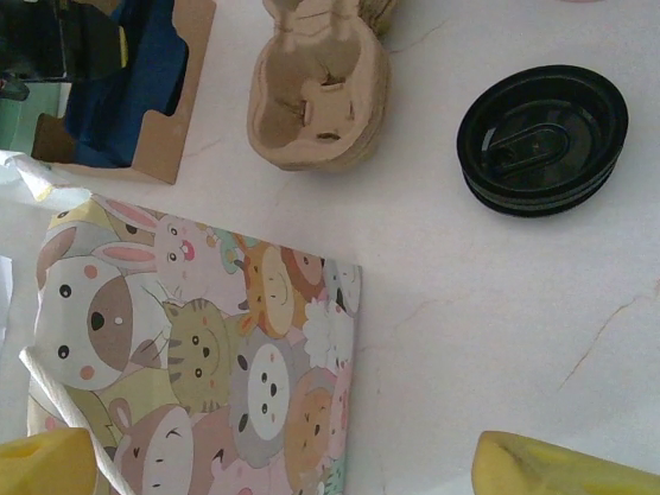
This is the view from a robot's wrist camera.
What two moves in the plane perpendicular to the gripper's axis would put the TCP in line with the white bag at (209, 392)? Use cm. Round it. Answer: The sideways and vertical offset from the gripper's axis to the white bag at (209, 392) is 3 centimeters to the left and 7 centimeters down.
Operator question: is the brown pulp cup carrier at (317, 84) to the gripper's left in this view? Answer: No.
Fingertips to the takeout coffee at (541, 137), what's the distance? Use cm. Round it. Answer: My estimate: 29 centimeters.
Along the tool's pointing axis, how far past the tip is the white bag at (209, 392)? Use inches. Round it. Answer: Still 4 inches.
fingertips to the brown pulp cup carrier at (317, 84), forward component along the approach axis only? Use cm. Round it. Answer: Estimated 34 centimeters.
